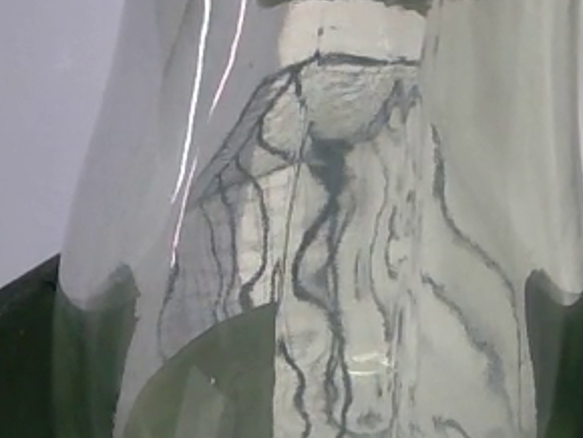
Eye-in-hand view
Seen from the camera, point column 33, row 240 lies at a depth of 639 mm.
Looking through the camera, point column 67, row 105 is about 633 mm away.
Point column 67, row 161 has a depth from the camera of 641 mm.
In this photo, of point column 577, row 420 and point column 75, row 167, the one closer to the camera is point column 577, row 420.
